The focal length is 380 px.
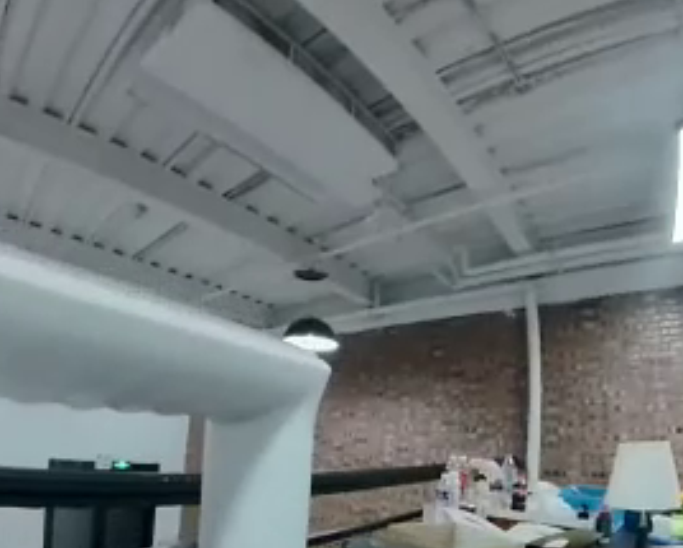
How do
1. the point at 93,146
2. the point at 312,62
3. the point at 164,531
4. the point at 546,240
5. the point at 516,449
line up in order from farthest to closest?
the point at 164,531 → the point at 546,240 → the point at 516,449 → the point at 93,146 → the point at 312,62

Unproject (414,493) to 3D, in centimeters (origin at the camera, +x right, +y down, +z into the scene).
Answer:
(84.4, 225.4, 364.9)

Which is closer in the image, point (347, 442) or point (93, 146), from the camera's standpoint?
point (93, 146)

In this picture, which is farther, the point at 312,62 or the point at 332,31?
the point at 312,62

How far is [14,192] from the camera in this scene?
9.383 feet

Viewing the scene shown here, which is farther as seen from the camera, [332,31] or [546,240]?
[546,240]

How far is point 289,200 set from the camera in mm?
3351

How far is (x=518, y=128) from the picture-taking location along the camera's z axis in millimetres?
2497

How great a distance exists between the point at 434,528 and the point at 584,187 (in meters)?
3.02

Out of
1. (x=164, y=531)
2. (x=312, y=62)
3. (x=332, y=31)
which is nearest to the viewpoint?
(x=332, y=31)

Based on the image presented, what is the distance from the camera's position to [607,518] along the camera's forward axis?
3.736 feet

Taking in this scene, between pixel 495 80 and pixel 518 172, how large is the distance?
0.92 metres

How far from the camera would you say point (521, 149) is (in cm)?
266.9

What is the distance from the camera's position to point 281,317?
5.93 m

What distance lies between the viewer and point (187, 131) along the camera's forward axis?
8.237ft

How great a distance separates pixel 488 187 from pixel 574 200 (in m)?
1.06

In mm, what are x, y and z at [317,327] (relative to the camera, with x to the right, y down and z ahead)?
(-208, 469, 3400)

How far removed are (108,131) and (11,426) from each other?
13.964ft

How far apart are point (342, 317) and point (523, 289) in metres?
2.19

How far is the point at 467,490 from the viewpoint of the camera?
152.1cm

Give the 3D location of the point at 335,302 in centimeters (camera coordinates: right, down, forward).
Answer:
(-8.2, 38.2, 538.9)

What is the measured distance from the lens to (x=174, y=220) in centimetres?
356.7

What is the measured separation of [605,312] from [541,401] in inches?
38.85
